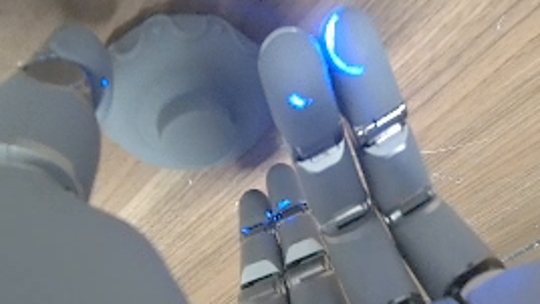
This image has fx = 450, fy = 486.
I want to know how far the point at (x=416, y=99) is from the camera.

Approximately 8.2 inches.

Need to know the nearer one: the point at (x=492, y=13) or the point at (x=536, y=154).

The point at (x=492, y=13).

How far away from the viewer does the point at (x=526, y=238) sit?

Approximately 14.7 inches.

Camera-to-point at (x=180, y=85) range?

Approximately 5.8 inches.

Tell which is farther away: the point at (x=399, y=196) or the point at (x=216, y=266).

The point at (x=216, y=266).

Q: distance between the point at (x=416, y=99) and the point at (x=399, y=196)?

Approximately 4.3 inches.

